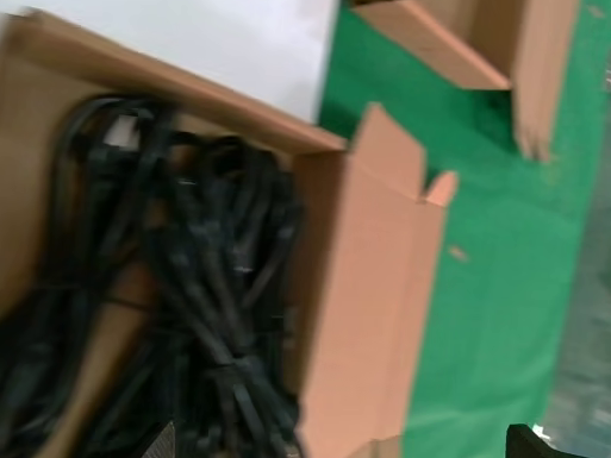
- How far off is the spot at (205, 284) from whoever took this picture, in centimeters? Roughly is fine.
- Roughly 23 centimeters from the viewpoint.
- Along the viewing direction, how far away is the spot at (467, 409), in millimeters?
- Estimated at 558 millimeters.
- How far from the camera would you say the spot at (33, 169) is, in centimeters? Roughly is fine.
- Roughly 23 centimeters from the viewpoint.
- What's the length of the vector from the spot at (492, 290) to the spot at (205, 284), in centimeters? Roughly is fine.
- 44 centimeters or so.
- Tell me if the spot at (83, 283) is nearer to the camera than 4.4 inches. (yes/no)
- No
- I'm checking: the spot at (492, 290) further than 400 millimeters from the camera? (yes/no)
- Yes
